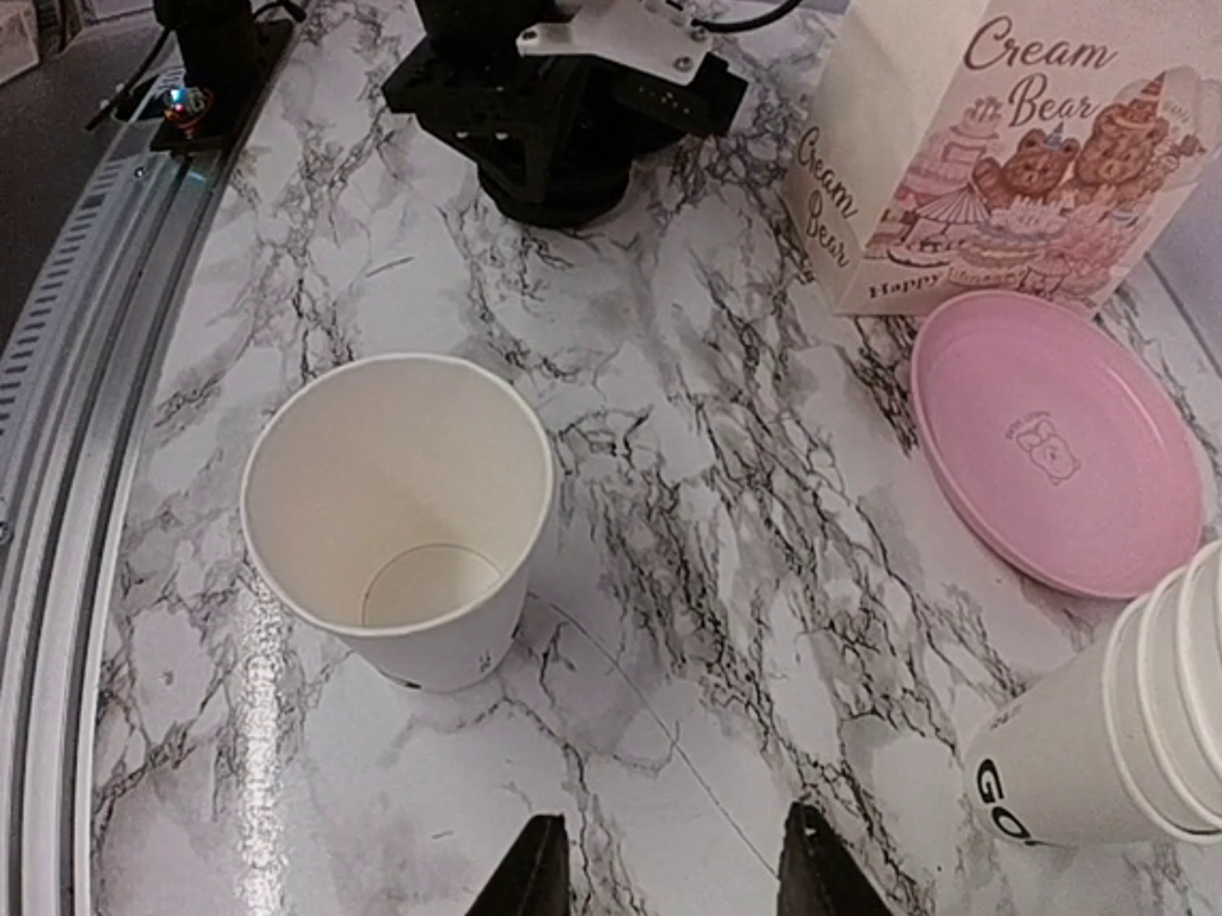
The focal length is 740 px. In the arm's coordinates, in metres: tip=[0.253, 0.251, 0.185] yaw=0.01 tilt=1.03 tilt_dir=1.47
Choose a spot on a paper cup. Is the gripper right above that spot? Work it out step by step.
Paper cup: pixel (401, 480)
Where the gripper would land: (585, 876)
Error right in the image ≈ -0.075 m
Error up in the image ≈ 0.129 m
Image right, in the arm's axes = (cos(yaw), sin(yaw)) = (cos(0.01), sin(0.01)) = (1.000, 0.010)
Image up, in the arm's axes = (-sin(yaw), cos(yaw)) = (-0.010, 1.000)
Move = error right × image right + error up × image up = -0.075 × (1.000, 0.010) + 0.129 × (-0.010, 1.000) = (-0.076, 0.128) m
Target = tip + move = (0.253, 0.251) + (-0.076, 0.128) = (0.177, 0.379) m
Length of the move = √((-0.076)² + 0.128²) = 0.149 m
Lined up (within 0.02 m)? 0.149 ≥ 0.02, so no
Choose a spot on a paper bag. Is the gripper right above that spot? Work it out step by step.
Paper bag: pixel (1015, 125)
Where the gripper would land: (585, 876)
Error right in the image ≈ 0.172 m
Error up in the image ≈ 0.288 m
Image right, in the arm's axes = (cos(yaw), sin(yaw)) = (cos(0.01), sin(0.01)) = (1.000, 0.010)
Image up, in the arm's axes = (-sin(yaw), cos(yaw)) = (-0.010, 1.000)
Move = error right × image right + error up × image up = 0.172 × (1.000, 0.010) + 0.288 × (-0.010, 1.000) = (0.169, 0.290) m
Target = tip + move = (0.253, 0.251) + (0.169, 0.290) = (0.422, 0.541) m
Length of the move = √(0.169² + 0.290²) = 0.336 m
Lined up (within 0.02 m)? 0.336 ≥ 0.02, so no
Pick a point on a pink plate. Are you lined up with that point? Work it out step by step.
Pink plate: pixel (1058, 448)
Where the gripper would land: (585, 876)
Error right in the image ≈ 0.253 m
Error up in the image ≈ 0.206 m
Image right, in the arm's axes = (cos(yaw), sin(yaw)) = (cos(0.01), sin(0.01)) = (1.000, 0.010)
Image up, in the arm's axes = (-sin(yaw), cos(yaw)) = (-0.010, 1.000)
Move = error right × image right + error up × image up = 0.253 × (1.000, 0.010) + 0.206 × (-0.010, 1.000) = (0.251, 0.209) m
Target = tip + move = (0.253, 0.251) + (0.251, 0.209) = (0.504, 0.460) m
Length of the move = √(0.251² + 0.209²) = 0.327 m
Lined up (within 0.02 m)? 0.327 ≥ 0.02, so no
